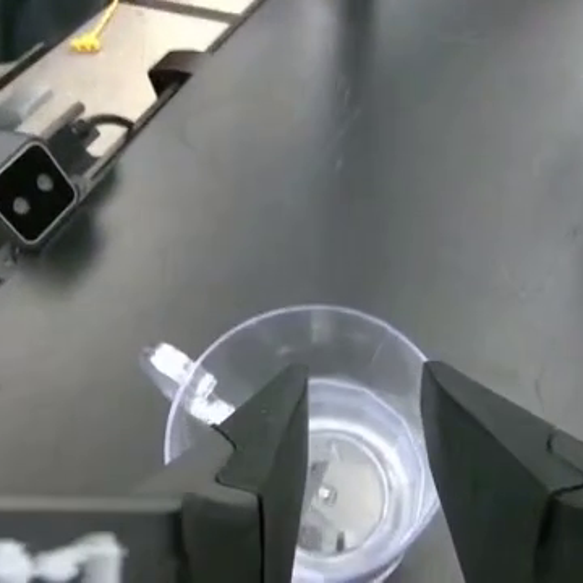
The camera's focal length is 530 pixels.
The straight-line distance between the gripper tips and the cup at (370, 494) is 10.1 cm.
